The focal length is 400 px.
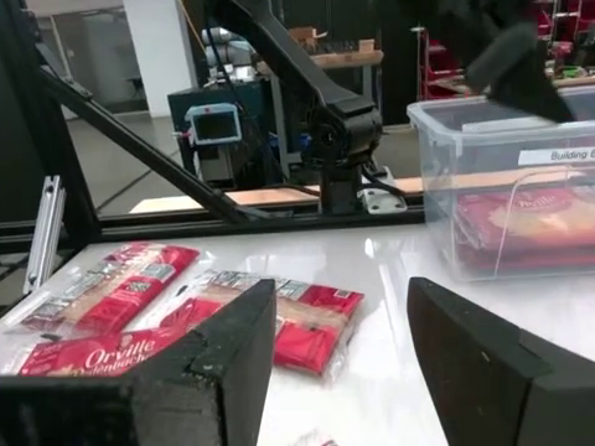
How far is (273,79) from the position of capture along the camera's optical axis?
7.632 feet

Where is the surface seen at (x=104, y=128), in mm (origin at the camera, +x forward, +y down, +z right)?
(474, -112, -228)

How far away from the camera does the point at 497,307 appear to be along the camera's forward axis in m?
0.334

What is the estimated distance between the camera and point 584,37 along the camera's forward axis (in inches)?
110.78

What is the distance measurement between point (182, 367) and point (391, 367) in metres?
0.258

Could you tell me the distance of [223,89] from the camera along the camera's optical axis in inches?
91.33

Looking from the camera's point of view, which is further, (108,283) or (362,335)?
(108,283)

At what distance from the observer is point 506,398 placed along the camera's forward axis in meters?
0.063

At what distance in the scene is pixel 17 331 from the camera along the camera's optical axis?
363 millimetres

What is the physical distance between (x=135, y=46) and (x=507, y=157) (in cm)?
521.9

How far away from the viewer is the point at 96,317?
1.186ft

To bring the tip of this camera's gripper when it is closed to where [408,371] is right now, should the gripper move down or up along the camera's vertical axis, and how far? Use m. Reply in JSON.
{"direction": "down", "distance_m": 0.087}

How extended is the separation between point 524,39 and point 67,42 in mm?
5490

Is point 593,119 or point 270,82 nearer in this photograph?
point 593,119

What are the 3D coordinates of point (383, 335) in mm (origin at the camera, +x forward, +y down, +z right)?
(320, 90, 69)

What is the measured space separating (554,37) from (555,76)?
98.2cm

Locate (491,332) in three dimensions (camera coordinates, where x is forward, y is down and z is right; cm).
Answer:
(7.2, 2.0, 3.5)

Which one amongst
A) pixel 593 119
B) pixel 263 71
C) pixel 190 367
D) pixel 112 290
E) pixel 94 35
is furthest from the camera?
pixel 94 35

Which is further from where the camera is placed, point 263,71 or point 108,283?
point 263,71

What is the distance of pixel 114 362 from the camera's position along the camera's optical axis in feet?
0.981

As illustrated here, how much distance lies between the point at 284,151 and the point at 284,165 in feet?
0.298

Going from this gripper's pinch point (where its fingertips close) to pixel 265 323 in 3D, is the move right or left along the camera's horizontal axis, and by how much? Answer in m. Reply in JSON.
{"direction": "left", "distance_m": 0.019}

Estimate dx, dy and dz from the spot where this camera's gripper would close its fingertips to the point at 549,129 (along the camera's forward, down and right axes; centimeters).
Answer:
(18.9, -9.0, 17.9)

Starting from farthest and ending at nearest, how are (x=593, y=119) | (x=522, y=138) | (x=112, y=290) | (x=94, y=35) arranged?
(x=94, y=35) → (x=593, y=119) → (x=112, y=290) → (x=522, y=138)

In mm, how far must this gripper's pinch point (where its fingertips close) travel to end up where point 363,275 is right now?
300

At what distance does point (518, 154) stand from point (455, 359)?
0.284 m

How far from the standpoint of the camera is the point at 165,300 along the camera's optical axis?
0.394 m
